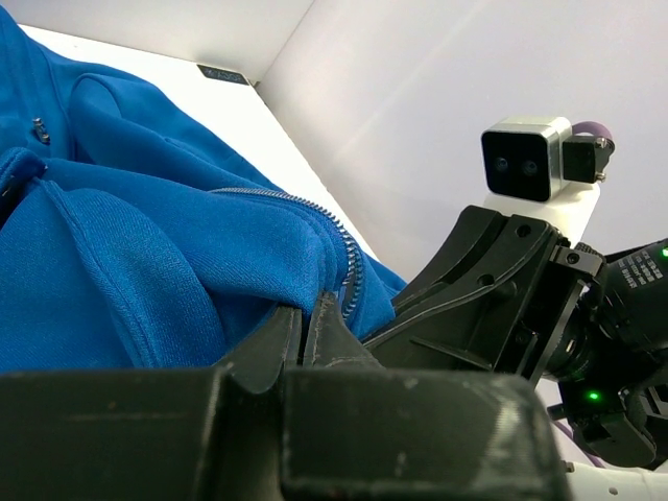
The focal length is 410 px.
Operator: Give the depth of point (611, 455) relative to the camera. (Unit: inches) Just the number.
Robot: 10.8
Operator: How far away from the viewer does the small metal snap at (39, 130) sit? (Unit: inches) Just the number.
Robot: 16.0
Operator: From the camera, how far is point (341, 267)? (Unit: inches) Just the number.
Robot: 6.1
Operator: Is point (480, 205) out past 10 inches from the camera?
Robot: yes
